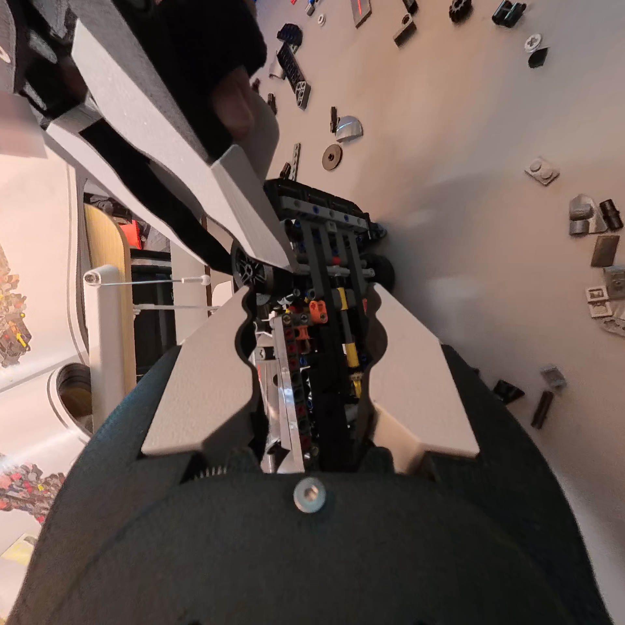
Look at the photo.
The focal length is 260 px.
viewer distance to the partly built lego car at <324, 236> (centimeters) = 18.4
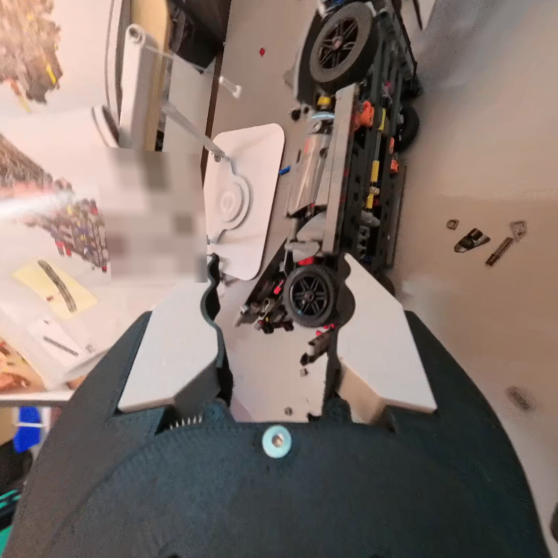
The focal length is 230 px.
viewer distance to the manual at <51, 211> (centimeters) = 17.8
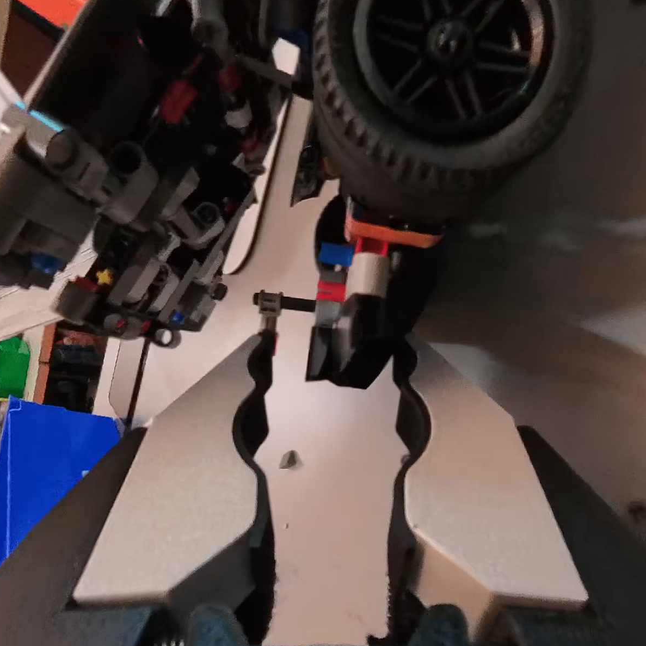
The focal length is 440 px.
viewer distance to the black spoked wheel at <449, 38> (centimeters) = 8.2
